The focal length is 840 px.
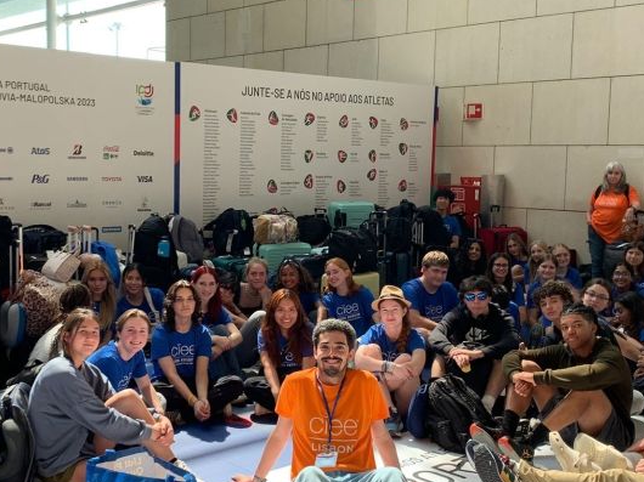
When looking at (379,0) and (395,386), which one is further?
(379,0)

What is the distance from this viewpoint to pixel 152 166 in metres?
9.24

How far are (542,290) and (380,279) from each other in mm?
4183

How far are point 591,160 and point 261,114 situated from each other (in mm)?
4193

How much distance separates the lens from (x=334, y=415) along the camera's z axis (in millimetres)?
4010

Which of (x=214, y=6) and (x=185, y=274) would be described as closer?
(x=185, y=274)

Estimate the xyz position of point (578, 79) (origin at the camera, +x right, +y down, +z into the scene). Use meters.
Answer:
(3.20, -2.03, 10.97)

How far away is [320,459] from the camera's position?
13.0ft

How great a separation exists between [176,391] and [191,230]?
10.7 feet

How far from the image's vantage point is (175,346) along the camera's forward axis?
19.2 feet

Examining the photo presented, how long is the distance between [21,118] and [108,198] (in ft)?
4.23

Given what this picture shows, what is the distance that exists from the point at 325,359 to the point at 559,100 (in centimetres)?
813

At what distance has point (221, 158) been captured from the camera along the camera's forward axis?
9994mm

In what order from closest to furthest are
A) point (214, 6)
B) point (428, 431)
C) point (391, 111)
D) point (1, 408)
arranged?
point (1, 408)
point (428, 431)
point (391, 111)
point (214, 6)

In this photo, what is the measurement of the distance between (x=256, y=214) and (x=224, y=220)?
913 mm

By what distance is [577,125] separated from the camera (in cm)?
1105

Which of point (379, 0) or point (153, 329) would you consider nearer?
point (153, 329)

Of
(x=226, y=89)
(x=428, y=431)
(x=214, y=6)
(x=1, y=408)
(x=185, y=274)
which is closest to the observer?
(x=1, y=408)

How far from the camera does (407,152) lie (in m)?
12.2

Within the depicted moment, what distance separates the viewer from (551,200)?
11378 millimetres

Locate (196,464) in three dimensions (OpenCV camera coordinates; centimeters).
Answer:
(-76, 136, 504)

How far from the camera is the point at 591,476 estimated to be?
171 inches

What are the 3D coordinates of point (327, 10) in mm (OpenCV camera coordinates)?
(70, -3648, 13438)
